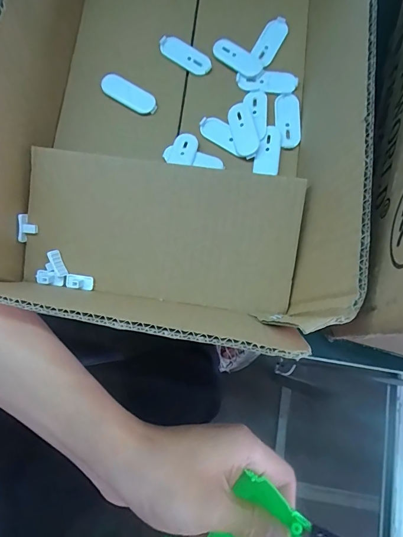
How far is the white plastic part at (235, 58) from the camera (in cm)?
30.0
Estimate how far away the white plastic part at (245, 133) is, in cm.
28.3
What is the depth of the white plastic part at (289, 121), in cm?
28.5
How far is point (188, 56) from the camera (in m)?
0.303
